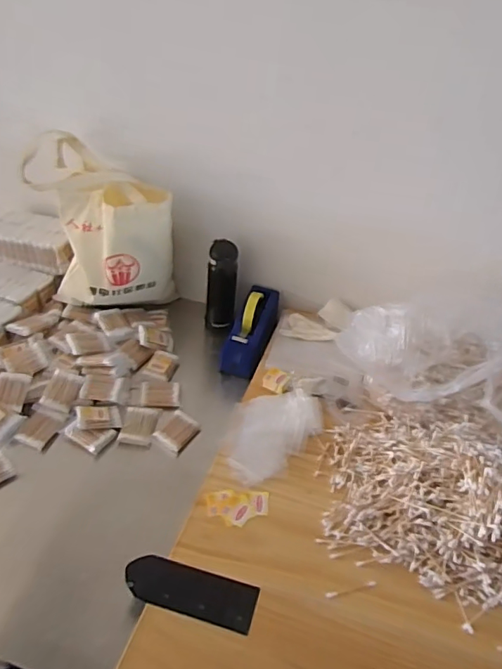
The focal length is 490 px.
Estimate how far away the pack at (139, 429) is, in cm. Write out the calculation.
Edge pixels: (144, 408), (133, 445)
Actual size ≈ 7.2 cm
Size in the image = √((144 − 133)² + (445 − 408)²) = 39 px
Depth = focal length × actual size ÷ size in the image = 490 × 7.2 ÷ 39 = 90.5 cm
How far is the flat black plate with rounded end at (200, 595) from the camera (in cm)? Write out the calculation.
Edge pixels: (124, 572), (254, 612)
Actual size ≈ 17.9 cm
Size in the image = √((254 − 124)² + (612 − 572)²) = 136 px
Depth = focal length × actual size ÷ size in the image = 490 × 17.9 ÷ 136 = 64.5 cm
